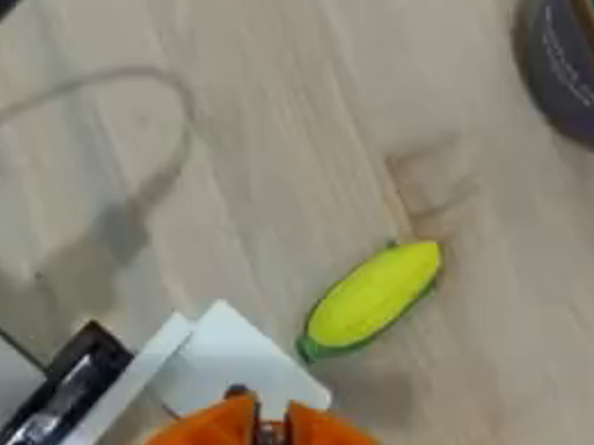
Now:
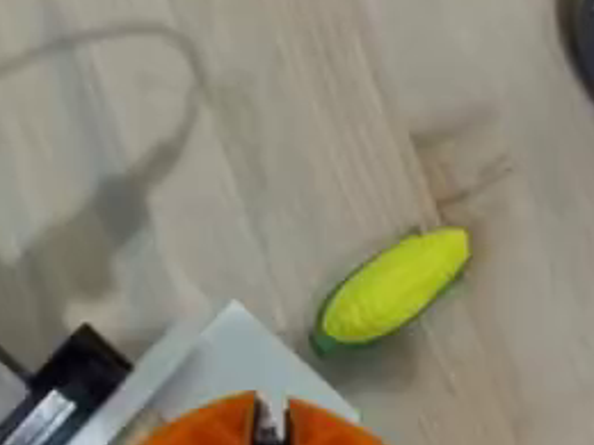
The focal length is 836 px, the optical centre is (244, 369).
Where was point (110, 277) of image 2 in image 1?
[115, 296]
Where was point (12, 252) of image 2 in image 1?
[25, 274]
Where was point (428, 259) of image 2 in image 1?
[404, 269]
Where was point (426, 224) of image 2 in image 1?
[401, 238]
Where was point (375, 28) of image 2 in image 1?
[349, 63]
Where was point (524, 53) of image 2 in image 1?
[485, 82]
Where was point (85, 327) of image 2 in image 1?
[92, 323]
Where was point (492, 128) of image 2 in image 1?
[458, 150]
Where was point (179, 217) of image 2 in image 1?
[175, 239]
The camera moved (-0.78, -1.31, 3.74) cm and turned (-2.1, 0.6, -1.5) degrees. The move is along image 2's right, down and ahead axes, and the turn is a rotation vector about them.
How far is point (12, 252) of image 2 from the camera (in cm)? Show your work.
In image 1: (25, 274)
Lens distortion: small
With the camera's turn undone = (25, 274) rotated by (2.1, -0.6, 1.5) degrees = (17, 237)
Parallax in y = 237 - 252 = -15 px
Pixels from centre = 237 - 369 = -132 px
Depth = (focal length * move down - pixels from centre * move ahead) / parallax = (836 * (-1.31) - (-132) * 3.74) / (-15) = (-1095.16 - (-493.68)) / (-15) = -601.48 / (-15) = 40.1 cm
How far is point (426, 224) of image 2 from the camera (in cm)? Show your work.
In image 1: (401, 238)
Lens distortion: small
With the camera's turn undone = (401, 238) rotated by (2.1, -0.6, 1.5) degrees = (397, 211)
Parallax in x = 397 - 426 = -29 px
Pixels from centre = 397 - 244 = 153 px
Depth = (focal length * move right - pixels from centre * move ahead) / parallax = (836 * (-0.78) - 153 * 3.74) / (-29) = (-652.08 - 572.22) / (-29) = -1224.3 / (-29) = 42.2 cm
